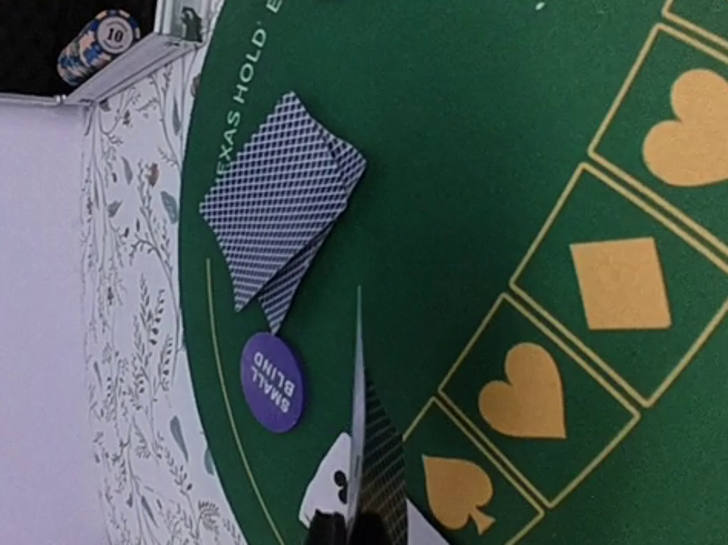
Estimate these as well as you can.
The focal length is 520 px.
the spot at pixel 324,424 depth value = 21.4 centimeters
the spot at pixel 628,461 distance from lens = 12.7 centimeters
the spot at pixel 332,264 camera depth = 20.5 centimeters
